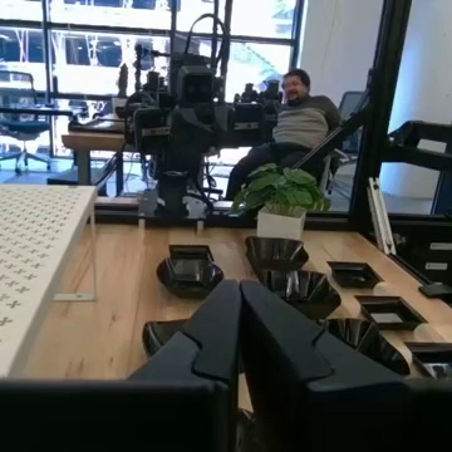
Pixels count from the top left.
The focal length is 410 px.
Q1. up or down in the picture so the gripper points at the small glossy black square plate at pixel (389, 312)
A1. down

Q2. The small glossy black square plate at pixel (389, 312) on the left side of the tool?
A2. no

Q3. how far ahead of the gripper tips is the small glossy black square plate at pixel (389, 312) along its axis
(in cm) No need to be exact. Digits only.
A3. 33

